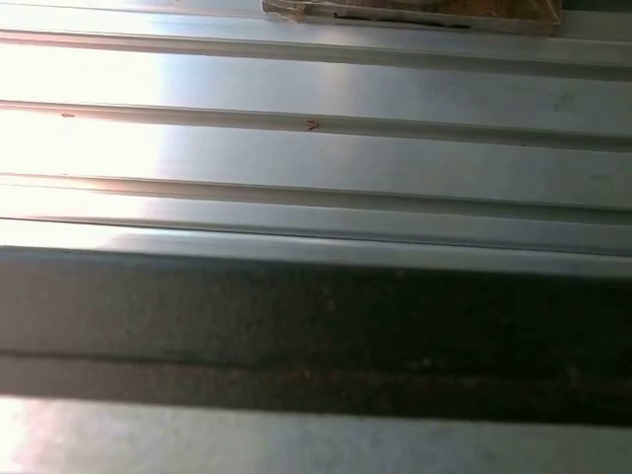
<question>What's the distance between the ribbed table near (316,149) and the spot at (267,130), in centimeters?</question>
<answer>Between the ribbed table near (316,149) and the spot at (267,130), the distance is 2.9 cm.</answer>
<question>Let me check the distance from the spot at (562,57) to the spot at (183,196). I need it in centimeters.</question>
<answer>Straight-line distance, the spot at (562,57) to the spot at (183,196): 22.0 cm.</answer>
<question>Tell me how far into the scene the ribbed table near (316,149) sits, measured from the camera. I need it in centimeters.</question>
<answer>From the lens, the ribbed table near (316,149) is about 21.0 cm away.</answer>
<question>the spot at (362,251) further than 37 cm from cam
Reply YES or NO.</question>
<answer>NO.</answer>
<question>Give the depth of the spot at (616,25) relative to the camera. I need it in centimeters.</question>
<answer>The camera is separated from the spot at (616,25) by 21.5 cm.</answer>
<question>Tell me the distance between the camera and the spot at (562,57). I need it in centimeters.</question>
<answer>The distance from the camera to the spot at (562,57) is 21.2 cm.</answer>
<question>Tell me the distance between the camera and the spot at (60,107). I need it in centimeters.</question>
<answer>Relative to the camera, the spot at (60,107) sits at a depth of 21.2 cm.</answer>
